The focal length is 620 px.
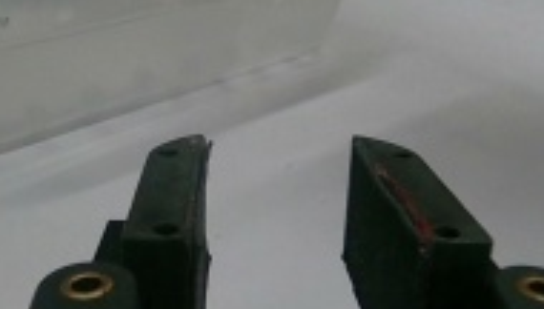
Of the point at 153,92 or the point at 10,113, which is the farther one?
the point at 153,92

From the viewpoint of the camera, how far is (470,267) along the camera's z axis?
0.076 m

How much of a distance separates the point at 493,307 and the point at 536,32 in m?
0.422

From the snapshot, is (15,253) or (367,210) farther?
(15,253)

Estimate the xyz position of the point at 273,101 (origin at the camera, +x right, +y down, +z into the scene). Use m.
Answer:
(0.000, -0.025, 0.301)

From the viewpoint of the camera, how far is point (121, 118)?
26.1 centimetres

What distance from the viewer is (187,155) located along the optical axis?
0.320 ft

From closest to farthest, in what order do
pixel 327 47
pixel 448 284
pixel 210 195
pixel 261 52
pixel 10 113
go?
pixel 448 284
pixel 10 113
pixel 210 195
pixel 261 52
pixel 327 47

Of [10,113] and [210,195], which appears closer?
[10,113]

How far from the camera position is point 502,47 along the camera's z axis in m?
0.414

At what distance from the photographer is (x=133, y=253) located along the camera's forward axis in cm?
7.4

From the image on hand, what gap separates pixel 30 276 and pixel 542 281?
16.0 cm

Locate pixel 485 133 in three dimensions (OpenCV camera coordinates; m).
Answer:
(0.107, -0.011, 0.326)

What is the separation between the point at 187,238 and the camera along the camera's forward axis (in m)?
0.075

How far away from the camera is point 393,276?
0.084m

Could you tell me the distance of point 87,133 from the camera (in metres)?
0.250

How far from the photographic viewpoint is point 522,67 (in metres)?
0.399

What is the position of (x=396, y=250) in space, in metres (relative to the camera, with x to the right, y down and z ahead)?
(0.016, 0.013, 0.084)

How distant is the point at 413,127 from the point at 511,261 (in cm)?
8.5

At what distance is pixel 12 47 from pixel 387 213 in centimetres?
15.7

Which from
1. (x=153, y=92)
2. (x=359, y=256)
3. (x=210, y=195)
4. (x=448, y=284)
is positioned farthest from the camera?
(x=153, y=92)

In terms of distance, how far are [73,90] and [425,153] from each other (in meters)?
0.163

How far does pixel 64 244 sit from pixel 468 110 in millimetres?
226
